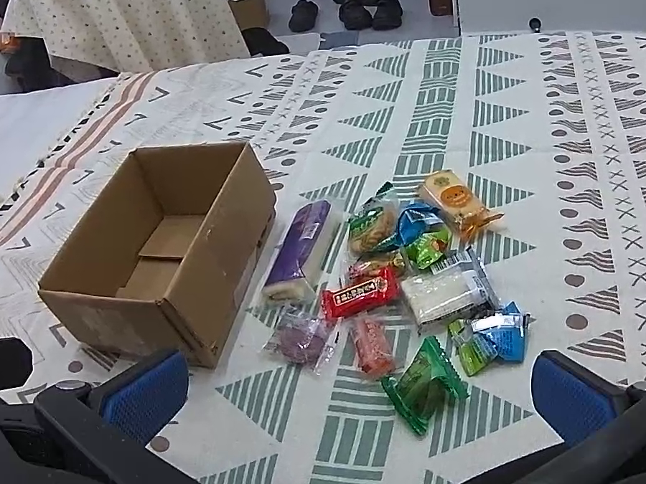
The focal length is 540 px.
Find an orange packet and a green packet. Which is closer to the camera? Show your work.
Orange packet: pixel (455, 196), depth ~ 50.4 cm
Green packet: pixel (424, 383), depth ~ 35.6 cm
Comparison: 35.6 < 50.4
Closer: green packet
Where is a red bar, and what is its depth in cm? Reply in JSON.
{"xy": [359, 293], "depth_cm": 44.7}
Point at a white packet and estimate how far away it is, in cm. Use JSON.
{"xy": [448, 290], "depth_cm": 42.0}
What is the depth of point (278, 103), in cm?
80.3
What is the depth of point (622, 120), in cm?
58.5
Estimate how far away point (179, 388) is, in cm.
12.1
